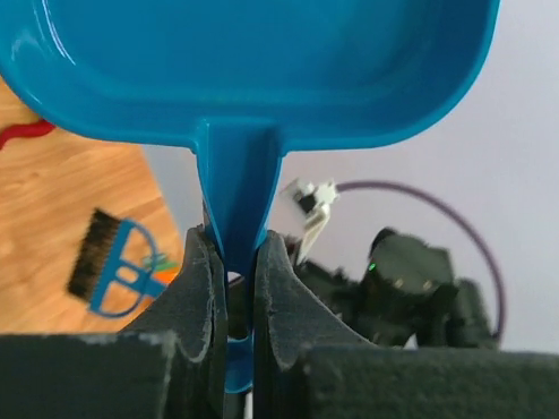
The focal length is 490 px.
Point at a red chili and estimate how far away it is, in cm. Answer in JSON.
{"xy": [32, 130], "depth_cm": 67.1}
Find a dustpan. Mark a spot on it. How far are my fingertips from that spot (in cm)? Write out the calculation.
Where the fingertips would meet: pixel (241, 239), depth ≈ 14.9 cm
Dustpan: pixel (249, 32), depth ≈ 12.8 cm
Ahead = object depth - fingertip depth = 12.8 - 14.9 = -2.1 cm
Right of the fingertips ≈ 0.2 cm
Down from the fingertips ≈ -5.6 cm
Distance = sqrt(ahead^2 + right^2 + down^2) = sqrt((-2.1)^2 + 0.2^2 + (-5.6)^2) = 6.0 cm
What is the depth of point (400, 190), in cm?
83.6
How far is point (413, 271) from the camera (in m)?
0.386
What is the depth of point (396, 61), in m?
0.130
